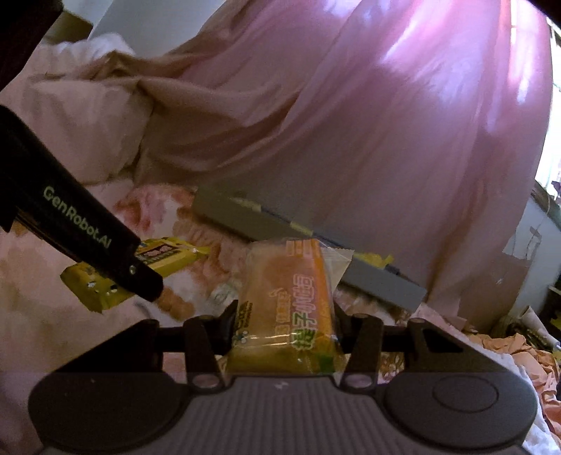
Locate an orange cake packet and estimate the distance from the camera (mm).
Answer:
(289, 305), 105 mm

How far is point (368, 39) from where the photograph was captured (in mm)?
458

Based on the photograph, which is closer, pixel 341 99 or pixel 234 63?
pixel 234 63

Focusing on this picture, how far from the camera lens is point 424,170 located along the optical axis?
55.2 cm

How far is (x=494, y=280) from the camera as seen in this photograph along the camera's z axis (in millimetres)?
633

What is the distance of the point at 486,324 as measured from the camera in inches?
27.02

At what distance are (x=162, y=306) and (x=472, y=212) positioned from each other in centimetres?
75.6

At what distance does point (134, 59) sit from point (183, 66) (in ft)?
0.40

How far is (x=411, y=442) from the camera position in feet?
0.11

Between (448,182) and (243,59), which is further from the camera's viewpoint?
(448,182)

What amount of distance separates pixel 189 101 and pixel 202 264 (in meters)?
0.30

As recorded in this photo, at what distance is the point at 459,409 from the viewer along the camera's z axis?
3.8cm

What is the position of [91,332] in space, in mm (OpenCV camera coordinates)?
(-161, 75, 165)

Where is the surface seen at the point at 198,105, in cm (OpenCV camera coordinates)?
(-15.2, -25.2, 40.7)

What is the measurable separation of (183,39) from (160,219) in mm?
795

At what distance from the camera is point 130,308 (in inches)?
8.64

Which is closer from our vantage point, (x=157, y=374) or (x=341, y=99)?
(x=157, y=374)

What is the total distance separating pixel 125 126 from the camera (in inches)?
14.38
